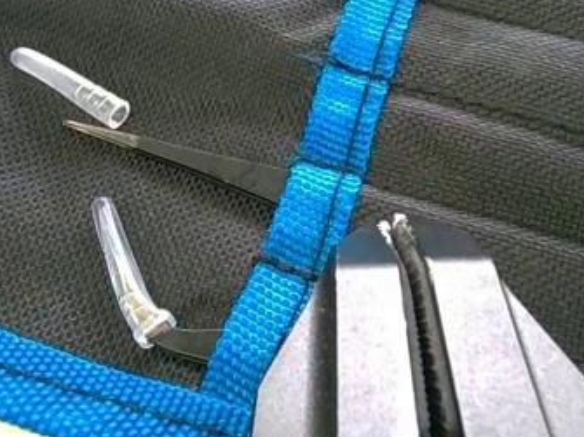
Which one's nearer, pixel [309, 331] or pixel [396, 169]? pixel [309, 331]
Which one's nearer, pixel [429, 312] or pixel [274, 312]? pixel [429, 312]
Which one's nearer, pixel [520, 345] or pixel [366, 121]? pixel [520, 345]
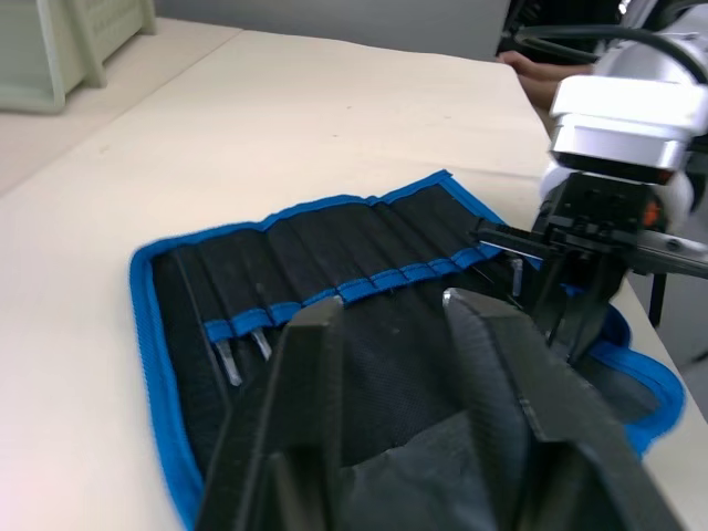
Which one's nearer, pixel [595, 191] or pixel [86, 53]? pixel [595, 191]
Which one's nearer, pixel [58, 87] or pixel [254, 246]? pixel [254, 246]
Which one's nearer, pixel [684, 121] or pixel [424, 302]? pixel [684, 121]
